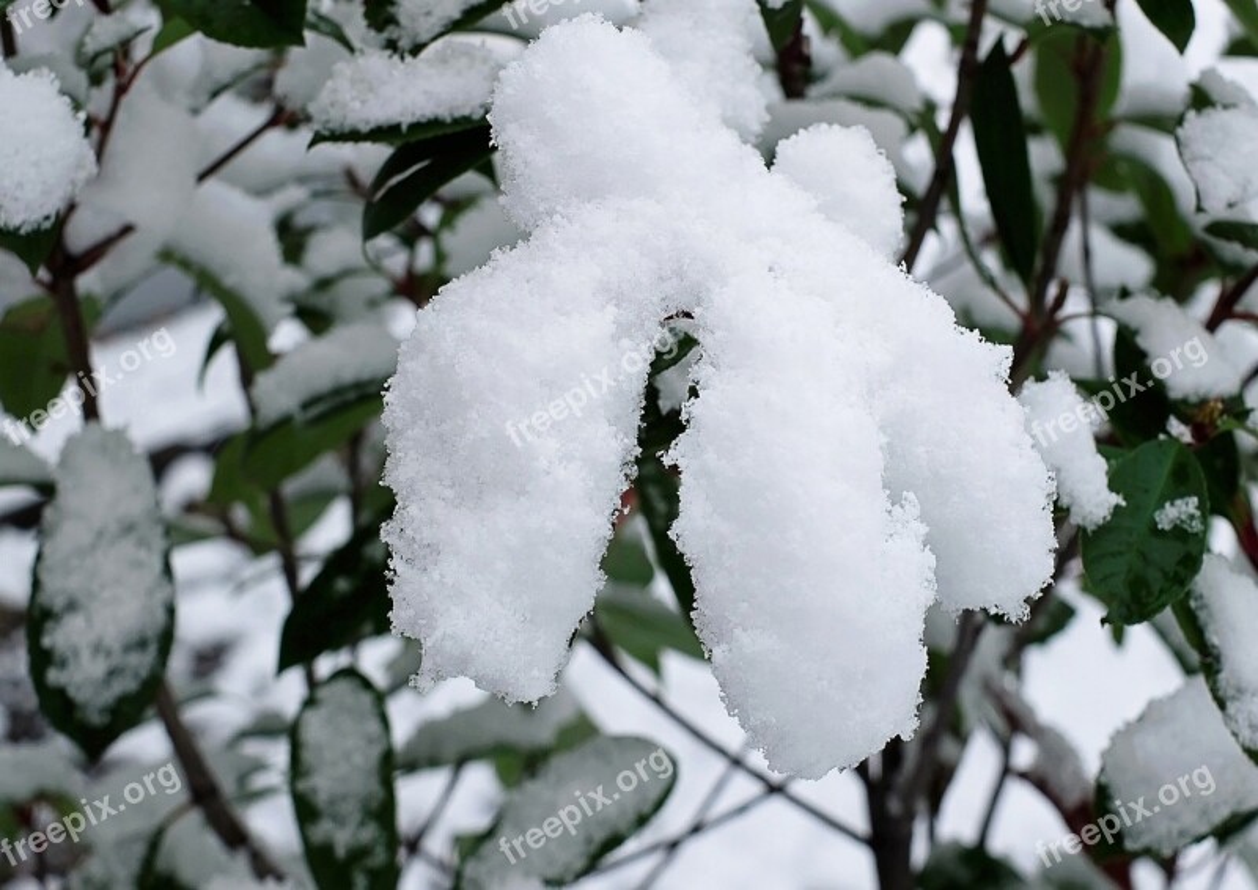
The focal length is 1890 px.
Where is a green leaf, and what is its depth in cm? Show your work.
Location: (99, 593)
Edges: (93, 760), (106, 433)
Size in pixels = sqrt((106 - 93)**2 + (760 - 433)**2) = 327 px
True size ~ 8.8 cm
Distance = focal length * true size / size in pixels = 1890 * 8.8 / 327 = 50.9 cm
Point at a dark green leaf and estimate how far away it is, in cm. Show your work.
Location: (1005, 161)
Edges: (993, 47), (1024, 280)
Size in pixels = sqrt((1024 - 993)**2 + (280 - 47)**2) = 235 px
True size ~ 6.3 cm
Distance = focal length * true size / size in pixels = 1890 * 6.3 / 235 = 50.7 cm
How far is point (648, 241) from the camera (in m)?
0.35
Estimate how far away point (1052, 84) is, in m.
0.64
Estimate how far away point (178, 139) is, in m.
0.51
